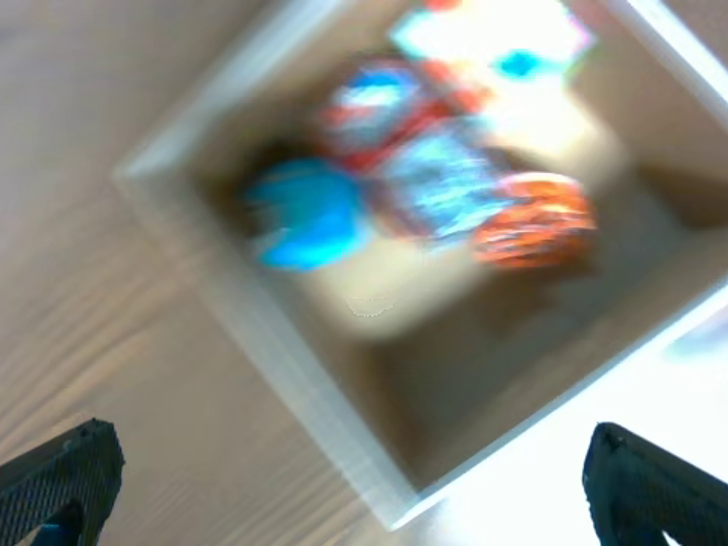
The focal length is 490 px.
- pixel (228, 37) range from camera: 31.1cm.
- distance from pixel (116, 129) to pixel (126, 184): 3.8cm.
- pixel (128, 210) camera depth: 32.7cm.
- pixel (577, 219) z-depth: 21.9cm.
